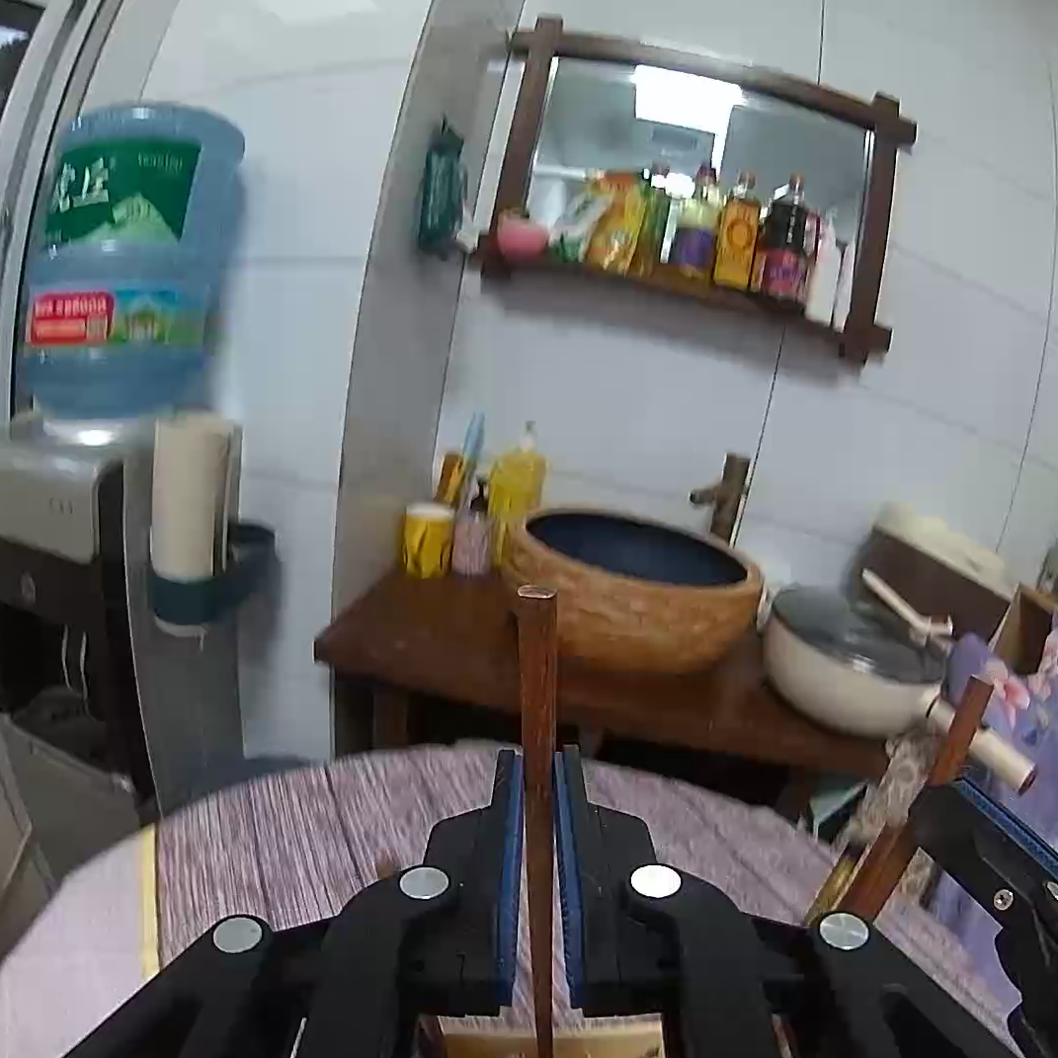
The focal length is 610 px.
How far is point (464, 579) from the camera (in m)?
1.01
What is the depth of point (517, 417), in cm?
105.4
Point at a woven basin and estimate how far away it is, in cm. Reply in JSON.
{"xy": [647, 595], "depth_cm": 70.1}
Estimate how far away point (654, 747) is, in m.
0.76
